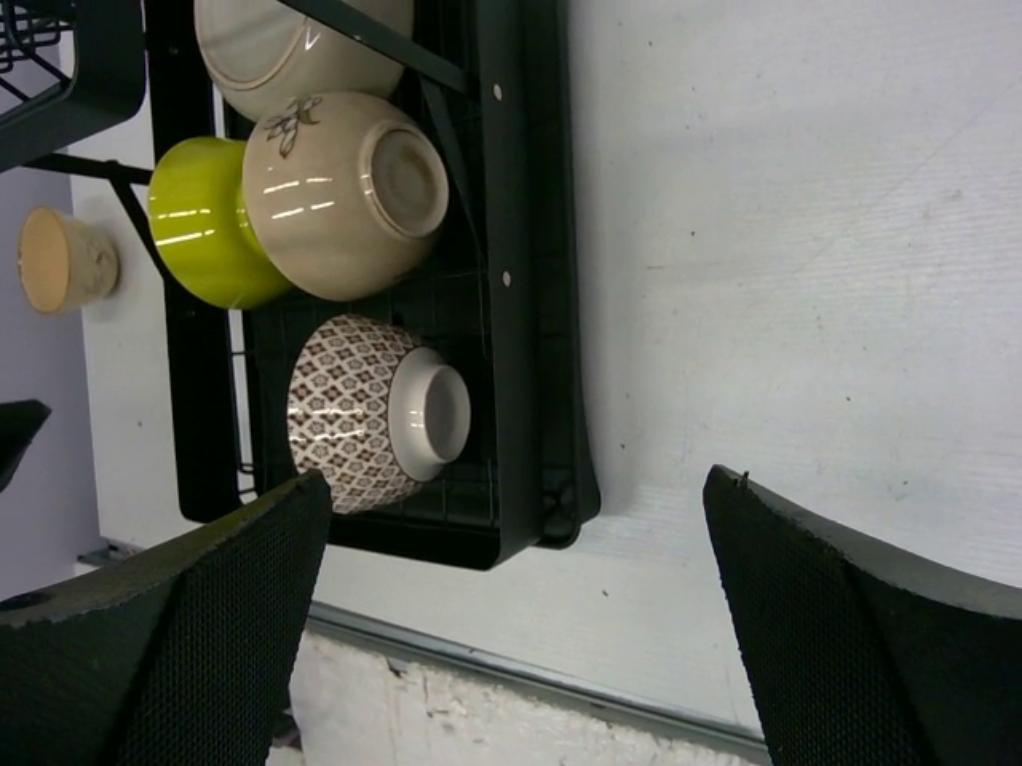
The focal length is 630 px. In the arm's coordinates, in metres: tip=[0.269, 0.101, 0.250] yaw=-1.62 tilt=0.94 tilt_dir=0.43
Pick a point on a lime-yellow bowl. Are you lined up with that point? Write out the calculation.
Lime-yellow bowl: pixel (211, 251)
Going straight down, the gripper lands at: (748, 398)
Offset right in the image ≈ -0.274 m
Offset up in the image ≈ 0.084 m
Image right, in the arm's axes = (cos(yaw), sin(yaw)) = (cos(-1.62), sin(-1.62)) = (-0.049, -0.999)
Image up, in the arm's axes = (-sin(yaw), cos(yaw)) = (0.999, -0.049)
Move = offset right × image right + offset up × image up = -0.274 × (-0.049, -0.999) + 0.084 × (0.999, -0.049) = (0.097, 0.270) m
New position = tip + move = (0.269, 0.101) + (0.097, 0.270) = (0.366, 0.371) m
Length of the move = √(0.097² + 0.270²) = 0.287 m
Lined up (within 0.02 m)? 0.287 ≥ 0.02, so no
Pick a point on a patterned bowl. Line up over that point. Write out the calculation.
Patterned bowl: pixel (377, 407)
Going straight down, the gripper lands at: (748, 398)
Offset right in the image ≈ -0.148 m
Offset up in the image ≈ -0.002 m
Image right, in the arm's axes = (cos(yaw), sin(yaw)) = (cos(-1.62), sin(-1.62)) = (-0.049, -0.999)
Image up, in the arm's axes = (-sin(yaw), cos(yaw)) = (0.999, -0.049)
Move = offset right × image right + offset up × image up = -0.148 × (-0.049, -0.999) + (-0.002) × (0.999, -0.049) = (0.005, 0.148) m
New position = tip + move = (0.269, 0.101) + (0.005, 0.148) = (0.274, 0.249) m
Length of the move = √(0.005² + 0.148²) = 0.148 m
Lined up to begin with (within 0.02 m)? 0.148 ≥ 0.02, so no
